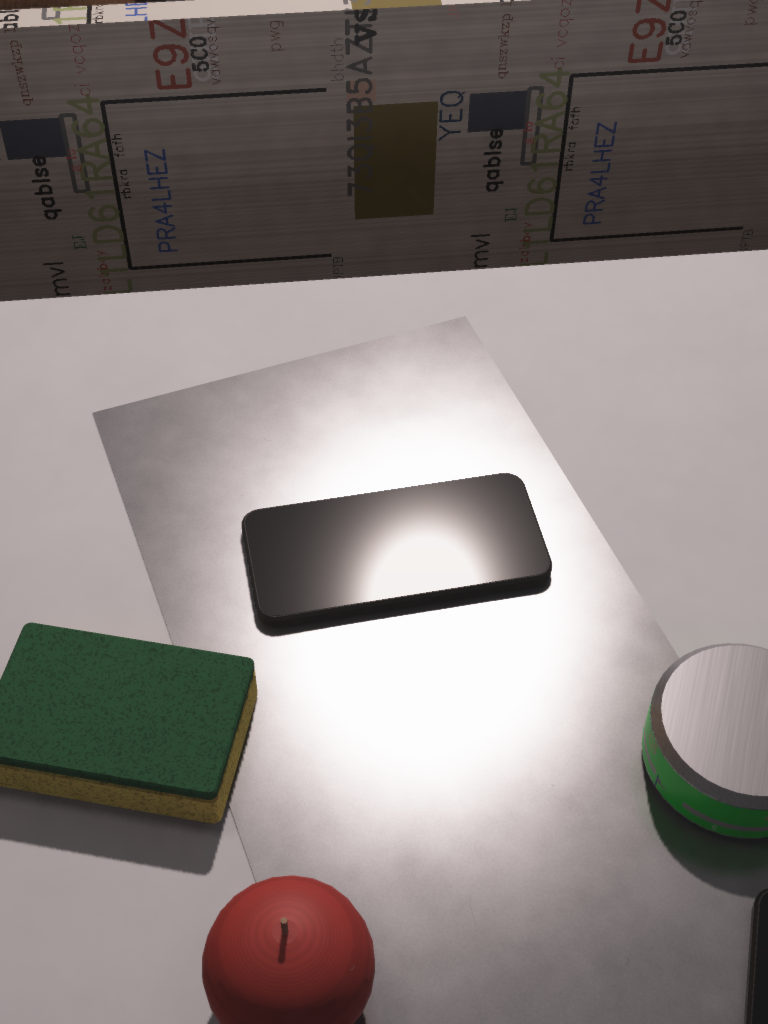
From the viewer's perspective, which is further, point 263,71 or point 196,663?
point 263,71

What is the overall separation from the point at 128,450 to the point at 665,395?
30.3 cm

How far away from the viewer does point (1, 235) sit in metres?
0.930

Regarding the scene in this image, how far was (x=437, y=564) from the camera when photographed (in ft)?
2.297

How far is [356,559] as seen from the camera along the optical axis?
702 millimetres

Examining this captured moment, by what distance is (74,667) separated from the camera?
0.635 metres

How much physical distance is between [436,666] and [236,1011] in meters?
0.206

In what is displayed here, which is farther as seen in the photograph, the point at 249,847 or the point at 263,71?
the point at 263,71

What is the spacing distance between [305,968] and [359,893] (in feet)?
0.277

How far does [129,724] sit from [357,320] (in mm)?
314

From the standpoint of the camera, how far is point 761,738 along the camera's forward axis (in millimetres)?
606

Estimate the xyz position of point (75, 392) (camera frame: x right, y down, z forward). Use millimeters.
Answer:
(-175, -68, 789)

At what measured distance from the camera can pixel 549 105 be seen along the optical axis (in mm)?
899

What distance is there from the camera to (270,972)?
512 millimetres

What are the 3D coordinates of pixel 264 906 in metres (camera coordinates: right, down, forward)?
(-0.045, 0.149, 0.528)

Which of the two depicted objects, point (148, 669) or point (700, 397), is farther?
point (700, 397)

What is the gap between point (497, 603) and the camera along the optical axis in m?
0.695
